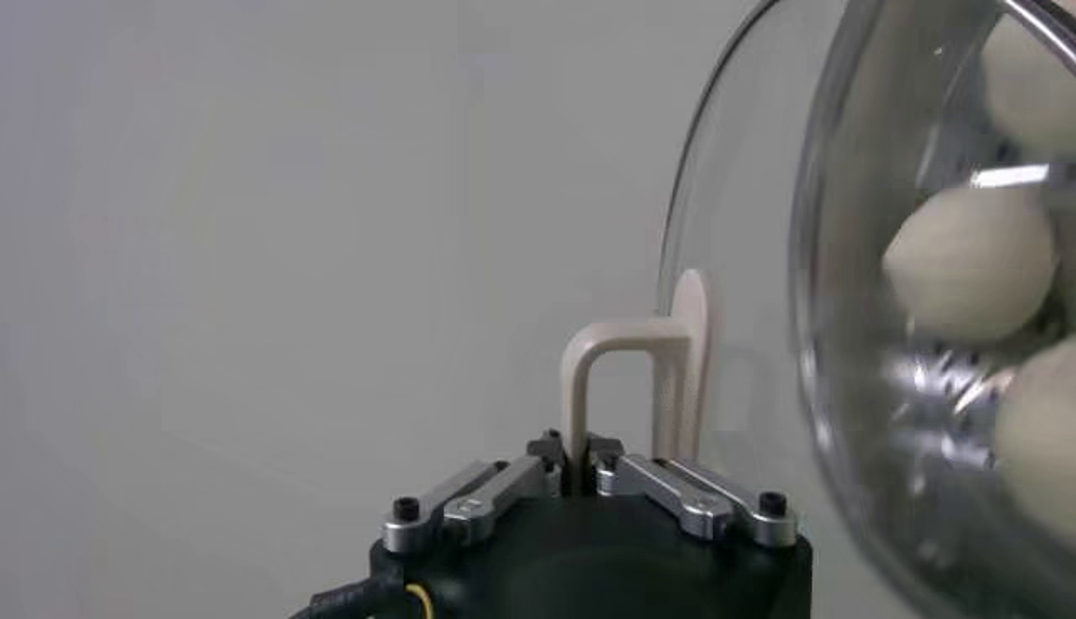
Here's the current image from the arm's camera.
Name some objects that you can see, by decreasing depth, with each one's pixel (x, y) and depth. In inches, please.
white egg: [970, 264], 9.8 in
white egg: [1031, 95], 8.3 in

